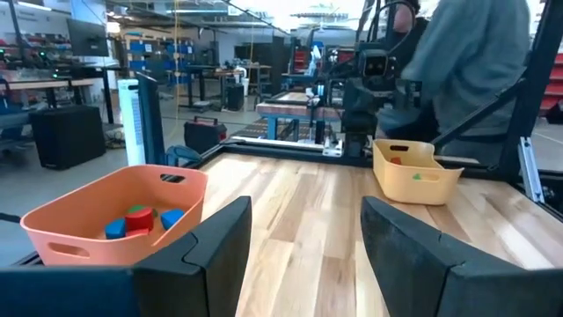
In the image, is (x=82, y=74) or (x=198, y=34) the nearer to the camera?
(x=82, y=74)

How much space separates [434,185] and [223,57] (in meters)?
4.637

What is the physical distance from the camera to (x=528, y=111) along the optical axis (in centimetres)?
61.6

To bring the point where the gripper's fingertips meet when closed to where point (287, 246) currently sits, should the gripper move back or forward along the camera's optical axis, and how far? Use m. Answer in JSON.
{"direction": "forward", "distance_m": 0.295}

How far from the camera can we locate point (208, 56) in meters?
4.660

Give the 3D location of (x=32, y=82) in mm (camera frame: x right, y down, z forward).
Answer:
(-2530, -794, 2840)

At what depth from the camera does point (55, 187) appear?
2.542 m

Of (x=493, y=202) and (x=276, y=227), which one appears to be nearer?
(x=276, y=227)

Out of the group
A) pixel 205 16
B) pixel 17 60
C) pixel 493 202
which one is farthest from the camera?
pixel 205 16

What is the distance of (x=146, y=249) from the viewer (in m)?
0.301

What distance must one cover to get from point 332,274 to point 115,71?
479.5cm

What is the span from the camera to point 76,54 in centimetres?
355.7

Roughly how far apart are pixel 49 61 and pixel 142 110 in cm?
224.7

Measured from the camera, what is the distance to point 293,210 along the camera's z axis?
50.9 centimetres

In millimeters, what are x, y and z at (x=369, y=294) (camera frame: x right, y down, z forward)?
(99, 152, 324)

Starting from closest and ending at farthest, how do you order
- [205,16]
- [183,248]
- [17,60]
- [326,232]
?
[183,248], [326,232], [17,60], [205,16]

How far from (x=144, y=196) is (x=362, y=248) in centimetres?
35.4

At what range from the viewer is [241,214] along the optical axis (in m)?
0.088

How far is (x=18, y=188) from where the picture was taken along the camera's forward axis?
8.187ft

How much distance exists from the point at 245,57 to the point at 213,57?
55.5 cm

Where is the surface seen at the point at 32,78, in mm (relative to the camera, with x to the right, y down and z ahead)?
(-2639, -868, 2973)

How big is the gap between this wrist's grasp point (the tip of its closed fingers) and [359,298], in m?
0.258

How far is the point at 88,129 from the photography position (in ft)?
10.318

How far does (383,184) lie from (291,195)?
0.186 meters

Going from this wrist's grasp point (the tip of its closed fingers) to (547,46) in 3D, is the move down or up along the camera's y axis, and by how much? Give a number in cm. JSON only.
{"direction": "up", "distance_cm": 25.2}

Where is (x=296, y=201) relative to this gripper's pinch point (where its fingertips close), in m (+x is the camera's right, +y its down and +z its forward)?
(0.014, 0.057, 0.434)

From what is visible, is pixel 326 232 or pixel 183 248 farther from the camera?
pixel 326 232
